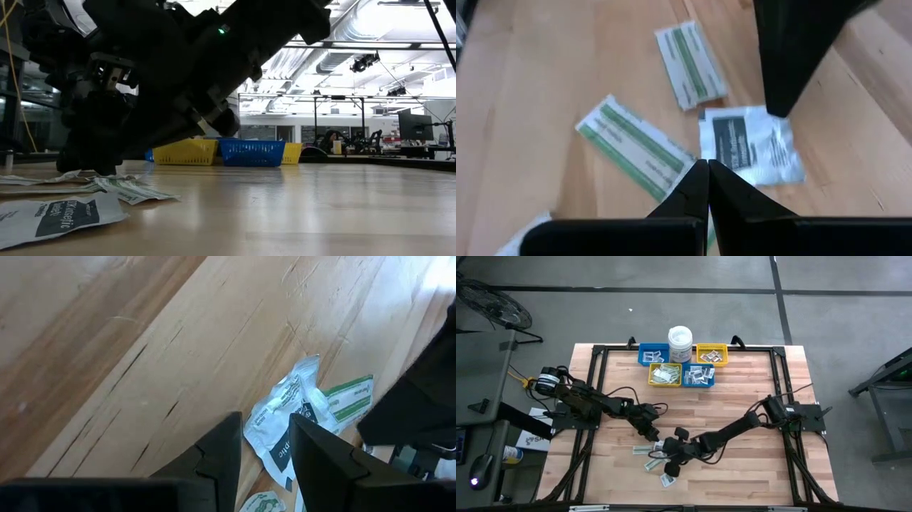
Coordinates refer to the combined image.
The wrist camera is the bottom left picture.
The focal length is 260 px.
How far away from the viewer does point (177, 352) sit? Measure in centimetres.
roughly 8.9 centimetres
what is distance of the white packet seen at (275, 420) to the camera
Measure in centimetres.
roughly 11.9 centimetres
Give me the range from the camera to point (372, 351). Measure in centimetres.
roughly 17.4 centimetres
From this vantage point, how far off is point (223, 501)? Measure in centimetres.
roughly 7.0 centimetres
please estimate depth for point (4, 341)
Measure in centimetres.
roughly 6.5 centimetres
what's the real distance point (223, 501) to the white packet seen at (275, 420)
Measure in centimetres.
roughly 5.6 centimetres
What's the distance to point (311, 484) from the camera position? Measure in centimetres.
roughly 7.8 centimetres
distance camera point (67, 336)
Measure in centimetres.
roughly 7.1 centimetres
